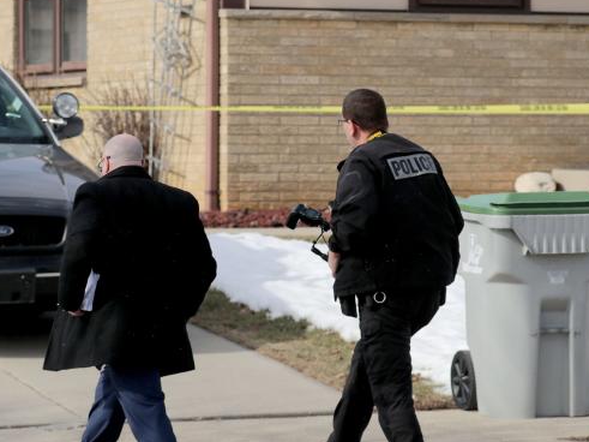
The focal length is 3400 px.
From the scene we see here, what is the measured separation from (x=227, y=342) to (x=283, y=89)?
1202 cm

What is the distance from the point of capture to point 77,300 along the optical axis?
40.4 ft

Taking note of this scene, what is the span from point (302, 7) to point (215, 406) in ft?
51.1

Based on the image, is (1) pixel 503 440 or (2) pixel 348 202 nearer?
(2) pixel 348 202

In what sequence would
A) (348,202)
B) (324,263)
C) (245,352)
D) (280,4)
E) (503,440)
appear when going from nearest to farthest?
(348,202) < (503,440) < (245,352) < (324,263) < (280,4)

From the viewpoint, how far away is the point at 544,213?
1676 cm

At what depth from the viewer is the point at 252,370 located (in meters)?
19.4

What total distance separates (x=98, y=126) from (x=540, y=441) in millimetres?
19540

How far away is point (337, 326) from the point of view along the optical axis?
70.3ft

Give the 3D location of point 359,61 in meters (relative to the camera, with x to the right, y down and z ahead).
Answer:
(0.63, -1.55, 33.16)

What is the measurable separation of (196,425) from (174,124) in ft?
58.0

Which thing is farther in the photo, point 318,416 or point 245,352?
point 245,352

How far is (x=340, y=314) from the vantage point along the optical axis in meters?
21.8

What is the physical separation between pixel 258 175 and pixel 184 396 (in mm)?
14923

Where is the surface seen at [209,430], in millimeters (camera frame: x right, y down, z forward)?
(-410, 1007, 16375)

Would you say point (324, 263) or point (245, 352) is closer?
point (245, 352)

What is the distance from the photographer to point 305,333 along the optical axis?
70.4 ft

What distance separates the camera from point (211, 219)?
31969mm

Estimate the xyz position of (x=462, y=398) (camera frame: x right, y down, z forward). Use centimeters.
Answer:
(87, 92, 1761)

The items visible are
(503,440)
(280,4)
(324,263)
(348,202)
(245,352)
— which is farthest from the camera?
(280,4)

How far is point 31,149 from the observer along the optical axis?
2200cm

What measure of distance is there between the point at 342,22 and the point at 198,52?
4.83ft

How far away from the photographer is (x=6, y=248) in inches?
768
